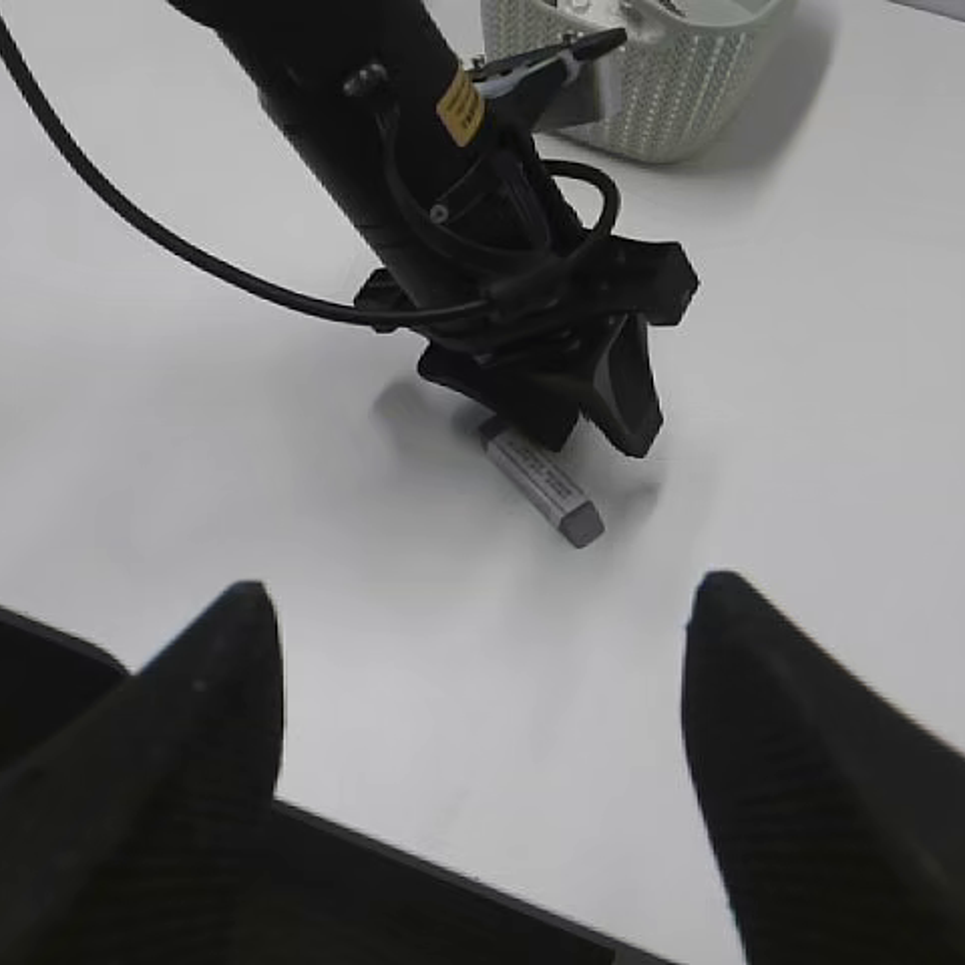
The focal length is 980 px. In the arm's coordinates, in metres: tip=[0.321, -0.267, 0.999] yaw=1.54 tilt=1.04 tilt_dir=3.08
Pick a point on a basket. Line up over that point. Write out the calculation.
Basket: at (694, 55)
Going straight down, the gripper lands at: (443, 951)
Gap right in the picture ≈ 0.107 m
Gap up in the picture ≈ 0.351 m
Picture right, in the arm's axes = (cos(yaw), sin(yaw)) = (cos(1.54), sin(1.54)) = (0.031, 1.000)
Picture up, in the arm's axes = (-sin(yaw), cos(yaw)) = (-1.000, 0.031)
Move = gap right × picture right + gap up × picture up = 0.107 × (0.031, 1.000) + 0.351 × (-1.000, 0.031) = (-0.348, 0.118) m
New position = tip + move = (0.321, -0.267) + (-0.348, 0.118) = (-0.027, -0.149) m
Distance to move = √((-0.348)² + 0.118²) = 0.367 m
Lined up already (within 0.02 m)? 0.367 ≥ 0.02, so no
